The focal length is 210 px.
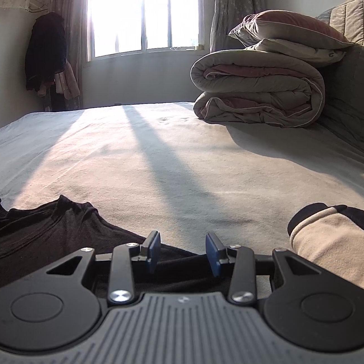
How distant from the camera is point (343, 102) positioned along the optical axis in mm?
539

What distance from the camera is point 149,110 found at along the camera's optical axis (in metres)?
0.942

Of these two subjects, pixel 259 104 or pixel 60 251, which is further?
pixel 259 104

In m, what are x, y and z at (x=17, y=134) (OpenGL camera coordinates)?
(-0.845, 0.252, -0.803)

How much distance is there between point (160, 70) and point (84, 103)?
100.3 centimetres

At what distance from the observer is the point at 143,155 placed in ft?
1.398

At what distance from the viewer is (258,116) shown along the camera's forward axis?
26.30 inches

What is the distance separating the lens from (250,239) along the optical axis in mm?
204

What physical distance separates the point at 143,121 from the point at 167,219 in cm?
58.7

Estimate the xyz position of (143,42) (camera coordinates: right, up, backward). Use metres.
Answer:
(-0.447, 1.610, -1.975)

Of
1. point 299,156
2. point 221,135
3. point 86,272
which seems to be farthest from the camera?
point 221,135

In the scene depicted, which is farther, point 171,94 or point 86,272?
point 171,94

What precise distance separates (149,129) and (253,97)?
38.4 centimetres

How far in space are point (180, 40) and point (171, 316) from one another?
2.549 meters

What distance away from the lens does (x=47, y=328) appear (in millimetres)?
36

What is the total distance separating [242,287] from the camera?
6.1 cm

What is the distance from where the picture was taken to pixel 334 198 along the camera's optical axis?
25.0cm

